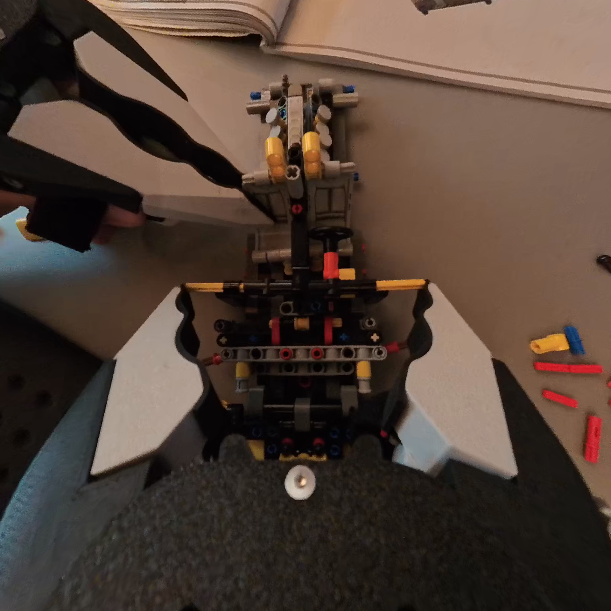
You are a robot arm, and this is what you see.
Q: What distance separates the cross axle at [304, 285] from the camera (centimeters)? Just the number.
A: 12.5
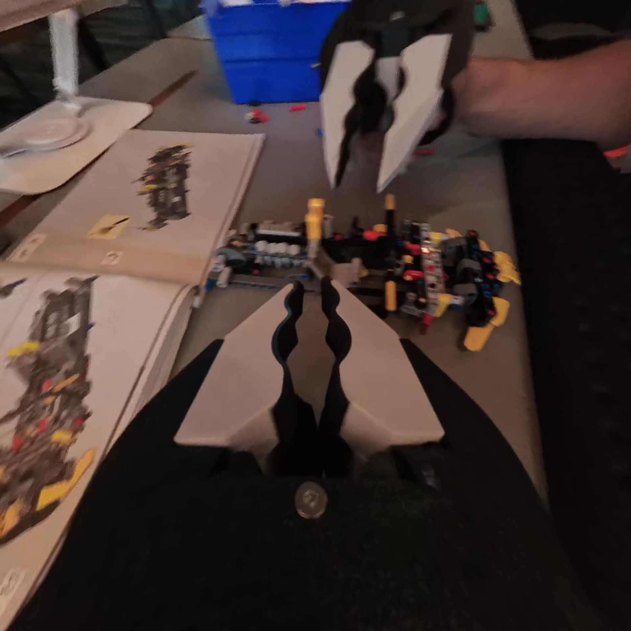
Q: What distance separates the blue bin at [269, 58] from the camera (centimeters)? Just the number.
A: 36.2
